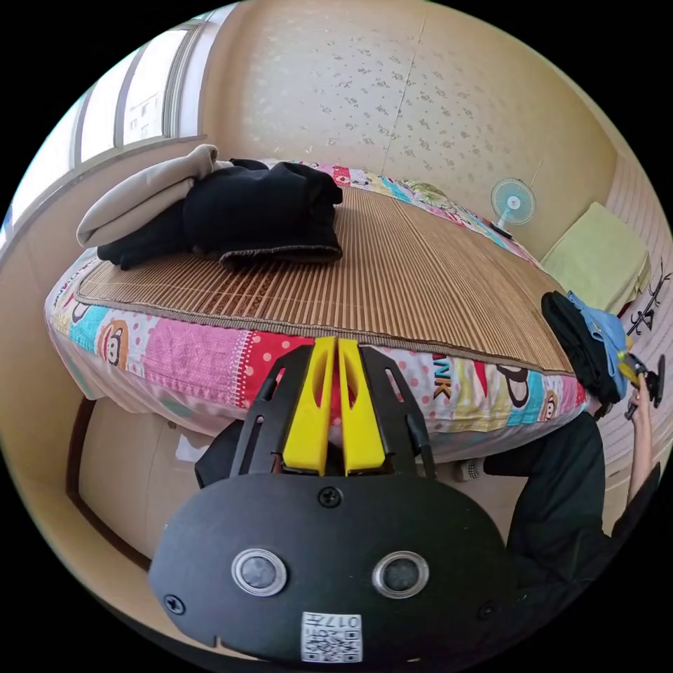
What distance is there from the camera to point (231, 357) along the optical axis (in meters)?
0.18

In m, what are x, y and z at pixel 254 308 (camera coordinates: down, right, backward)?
(-0.041, -0.097, -0.212)

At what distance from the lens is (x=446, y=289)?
1.054ft

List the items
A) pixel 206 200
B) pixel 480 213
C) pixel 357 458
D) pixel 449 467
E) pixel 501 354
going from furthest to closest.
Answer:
1. pixel 480 213
2. pixel 449 467
3. pixel 501 354
4. pixel 206 200
5. pixel 357 458

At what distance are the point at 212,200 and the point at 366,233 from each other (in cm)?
31.5

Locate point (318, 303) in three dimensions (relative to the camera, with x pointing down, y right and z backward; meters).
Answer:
(-0.048, -0.025, -0.232)

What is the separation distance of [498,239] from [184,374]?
1550 mm

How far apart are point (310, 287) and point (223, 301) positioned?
0.370 ft

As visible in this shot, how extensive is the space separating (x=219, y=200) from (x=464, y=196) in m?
1.83

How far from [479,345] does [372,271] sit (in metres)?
0.20

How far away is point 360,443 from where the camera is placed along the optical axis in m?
0.07

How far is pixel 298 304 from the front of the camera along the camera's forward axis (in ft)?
0.75

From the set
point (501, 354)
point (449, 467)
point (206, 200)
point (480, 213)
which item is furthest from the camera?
point (480, 213)

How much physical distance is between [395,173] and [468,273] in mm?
1323

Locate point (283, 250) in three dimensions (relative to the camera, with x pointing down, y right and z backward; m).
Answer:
(-0.131, -0.079, -0.253)

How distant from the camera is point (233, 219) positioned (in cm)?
20.4

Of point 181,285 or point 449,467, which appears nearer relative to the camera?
point 181,285

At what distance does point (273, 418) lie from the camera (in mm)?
74

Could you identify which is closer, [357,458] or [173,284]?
[357,458]

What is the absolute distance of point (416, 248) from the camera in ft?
1.34

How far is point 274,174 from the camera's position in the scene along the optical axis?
7.59 inches

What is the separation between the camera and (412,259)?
36.0cm
